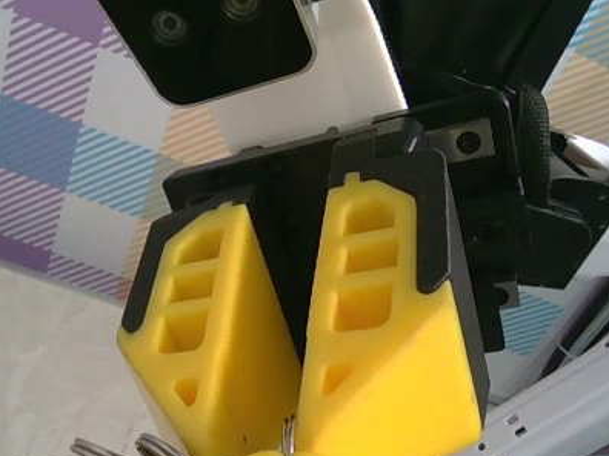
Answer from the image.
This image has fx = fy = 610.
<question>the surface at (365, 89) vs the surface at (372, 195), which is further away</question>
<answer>The surface at (365, 89).</answer>
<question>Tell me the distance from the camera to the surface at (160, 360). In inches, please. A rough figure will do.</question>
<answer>4 inches.</answer>
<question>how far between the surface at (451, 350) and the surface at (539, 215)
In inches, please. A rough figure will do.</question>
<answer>6 inches.</answer>
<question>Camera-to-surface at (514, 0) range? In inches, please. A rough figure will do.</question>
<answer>8 inches.</answer>
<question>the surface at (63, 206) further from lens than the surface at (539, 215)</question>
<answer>Yes.</answer>
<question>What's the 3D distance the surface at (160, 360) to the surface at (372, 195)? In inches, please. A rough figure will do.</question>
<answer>2 inches.</answer>
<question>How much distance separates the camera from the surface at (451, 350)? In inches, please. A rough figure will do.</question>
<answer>4 inches.</answer>
